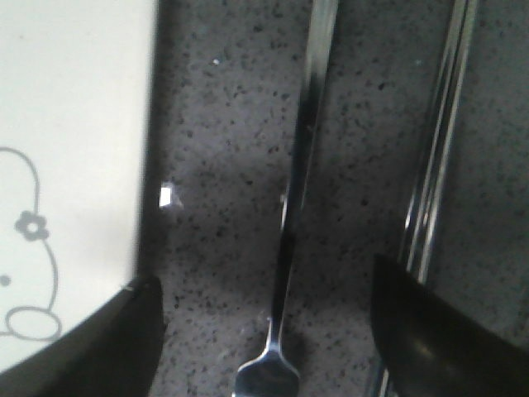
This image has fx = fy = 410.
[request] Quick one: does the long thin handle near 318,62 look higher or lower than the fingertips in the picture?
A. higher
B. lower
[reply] A
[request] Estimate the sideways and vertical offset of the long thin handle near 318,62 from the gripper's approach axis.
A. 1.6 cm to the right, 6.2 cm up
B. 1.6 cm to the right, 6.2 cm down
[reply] A
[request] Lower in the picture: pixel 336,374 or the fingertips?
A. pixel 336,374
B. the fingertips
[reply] A
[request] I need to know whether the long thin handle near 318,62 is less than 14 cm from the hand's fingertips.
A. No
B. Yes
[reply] B
